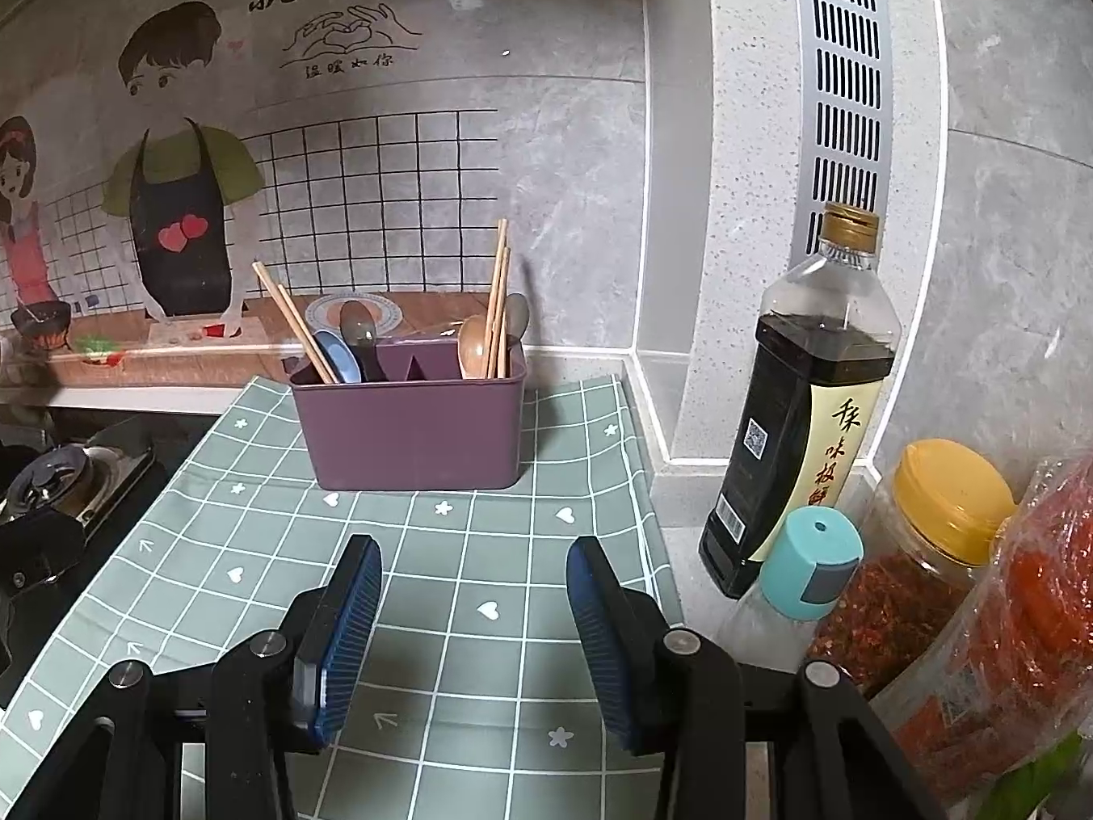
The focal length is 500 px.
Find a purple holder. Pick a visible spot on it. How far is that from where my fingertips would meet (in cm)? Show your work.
Where the fingertips would meet: at (477, 555), depth ~ 12.9 cm
Purple holder: at (397, 433), depth ~ 39.2 cm
Ahead = object depth - fingertip depth = 39.2 - 12.9 = 26.3 cm
Right of the fingertips ~ -6.2 cm
Down from the fingertips ~ -2.5 cm
Distance = sqrt(ahead**2 + right**2 + down**2) = sqrt(26.3**2 + (-6.2)**2 + (-2.5)**2) = 27.1 cm
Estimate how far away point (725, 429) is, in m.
0.339
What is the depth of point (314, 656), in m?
0.072
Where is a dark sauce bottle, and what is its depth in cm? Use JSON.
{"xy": [828, 331], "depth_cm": 20.6}
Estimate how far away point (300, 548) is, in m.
0.369
